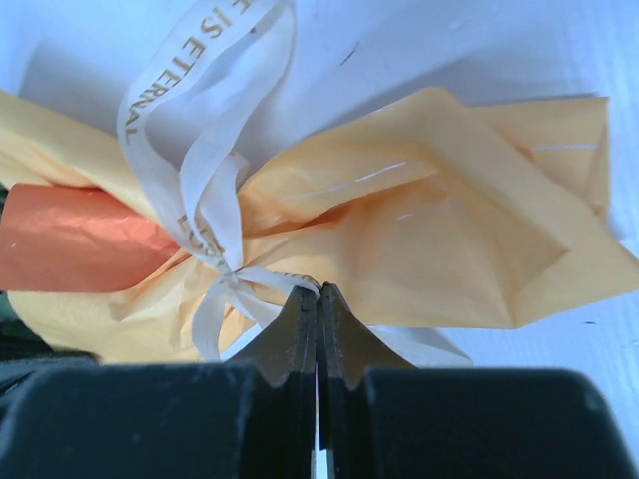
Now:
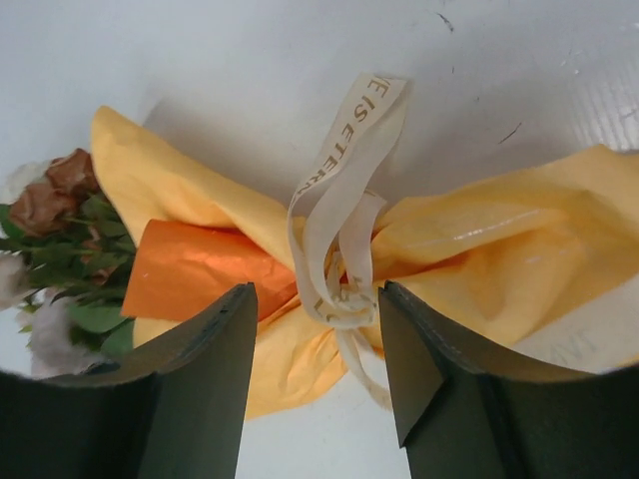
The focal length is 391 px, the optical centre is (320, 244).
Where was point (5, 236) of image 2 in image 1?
out of view
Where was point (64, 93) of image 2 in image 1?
out of view
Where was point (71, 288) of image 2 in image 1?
out of view
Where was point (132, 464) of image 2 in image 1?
on the gripper
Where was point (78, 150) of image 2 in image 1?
out of view
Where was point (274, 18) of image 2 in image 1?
out of view
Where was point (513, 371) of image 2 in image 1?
on the gripper
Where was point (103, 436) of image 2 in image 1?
on the gripper
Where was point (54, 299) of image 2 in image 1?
out of view
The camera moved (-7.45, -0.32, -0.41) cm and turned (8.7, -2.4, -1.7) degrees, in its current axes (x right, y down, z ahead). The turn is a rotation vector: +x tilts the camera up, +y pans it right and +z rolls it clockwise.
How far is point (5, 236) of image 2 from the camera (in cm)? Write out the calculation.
Match in image 1: out of view, so can't triangulate
Depth by eye: about 32.0 cm
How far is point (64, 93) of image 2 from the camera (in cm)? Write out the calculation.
Match in image 1: out of view, so can't triangulate
Depth by eye: about 36.9 cm
